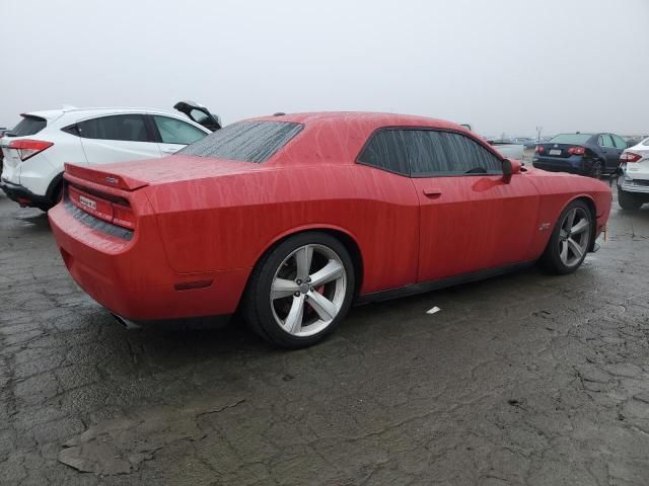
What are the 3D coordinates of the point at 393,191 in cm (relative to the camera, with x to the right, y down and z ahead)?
(45, -33, 330)

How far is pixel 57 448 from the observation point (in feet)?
6.97

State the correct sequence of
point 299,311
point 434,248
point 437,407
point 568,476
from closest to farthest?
point 568,476
point 437,407
point 299,311
point 434,248

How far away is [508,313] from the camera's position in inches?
149

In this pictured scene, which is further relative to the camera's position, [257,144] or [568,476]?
[257,144]

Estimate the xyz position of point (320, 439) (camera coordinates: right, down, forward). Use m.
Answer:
(-0.02, 0.87, 2.23)

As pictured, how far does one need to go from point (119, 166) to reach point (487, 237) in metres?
2.66

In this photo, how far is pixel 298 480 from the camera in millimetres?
1977

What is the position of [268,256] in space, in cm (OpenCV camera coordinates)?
(-31, 8, 283)

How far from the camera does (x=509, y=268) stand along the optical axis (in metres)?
4.27

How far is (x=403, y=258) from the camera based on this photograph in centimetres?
340

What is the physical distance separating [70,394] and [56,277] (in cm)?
226

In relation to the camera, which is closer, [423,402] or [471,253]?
[423,402]

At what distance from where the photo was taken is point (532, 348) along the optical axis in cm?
318

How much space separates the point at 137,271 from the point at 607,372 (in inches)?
104

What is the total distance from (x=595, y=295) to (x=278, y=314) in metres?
2.83

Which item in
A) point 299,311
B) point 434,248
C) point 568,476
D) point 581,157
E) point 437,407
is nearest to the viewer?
point 568,476

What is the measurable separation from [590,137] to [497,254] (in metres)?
12.6

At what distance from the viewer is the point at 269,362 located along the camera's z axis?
291 cm

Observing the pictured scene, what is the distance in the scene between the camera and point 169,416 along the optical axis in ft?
7.79

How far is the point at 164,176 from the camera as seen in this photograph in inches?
107

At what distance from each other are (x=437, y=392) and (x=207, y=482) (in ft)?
4.12

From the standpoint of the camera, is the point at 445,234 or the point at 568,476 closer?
the point at 568,476
